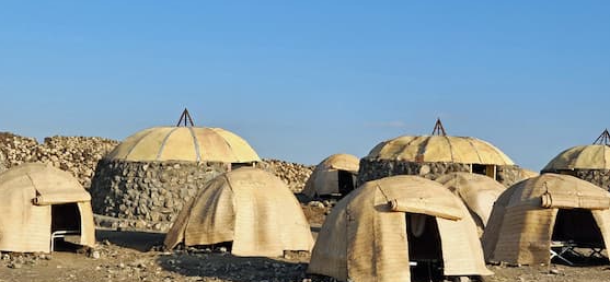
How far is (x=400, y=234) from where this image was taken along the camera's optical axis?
13896 mm

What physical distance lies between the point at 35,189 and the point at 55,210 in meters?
3.52

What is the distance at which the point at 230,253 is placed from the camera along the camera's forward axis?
18724 mm

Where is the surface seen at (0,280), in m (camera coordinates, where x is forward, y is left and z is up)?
(14.70, 5.67, -2.60)

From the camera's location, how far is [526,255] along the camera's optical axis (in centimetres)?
1756

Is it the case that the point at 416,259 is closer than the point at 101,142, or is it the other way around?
the point at 416,259

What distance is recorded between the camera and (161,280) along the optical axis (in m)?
15.2

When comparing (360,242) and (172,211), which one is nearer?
(360,242)

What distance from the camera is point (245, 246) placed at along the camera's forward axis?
61.3 ft

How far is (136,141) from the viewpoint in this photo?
93.0 feet

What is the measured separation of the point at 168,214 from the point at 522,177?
16000 mm

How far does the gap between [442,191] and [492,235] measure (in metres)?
4.30

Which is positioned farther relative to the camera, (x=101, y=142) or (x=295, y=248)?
(x=101, y=142)

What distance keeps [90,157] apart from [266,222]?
88.5 ft

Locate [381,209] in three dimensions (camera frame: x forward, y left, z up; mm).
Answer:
(14027, -1343, -1201)

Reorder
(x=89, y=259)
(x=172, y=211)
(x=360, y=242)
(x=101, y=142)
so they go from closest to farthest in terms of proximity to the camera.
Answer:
(x=360, y=242) < (x=89, y=259) < (x=172, y=211) < (x=101, y=142)

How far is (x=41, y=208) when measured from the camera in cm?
1770

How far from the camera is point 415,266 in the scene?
628 inches

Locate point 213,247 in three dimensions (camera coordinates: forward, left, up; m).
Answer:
(19.17, 2.22, -2.57)

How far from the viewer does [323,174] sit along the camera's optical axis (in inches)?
1712

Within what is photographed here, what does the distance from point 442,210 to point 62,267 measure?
26.0 feet

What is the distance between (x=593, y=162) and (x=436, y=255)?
2331 centimetres

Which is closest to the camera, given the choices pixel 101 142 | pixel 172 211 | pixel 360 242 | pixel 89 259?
pixel 360 242
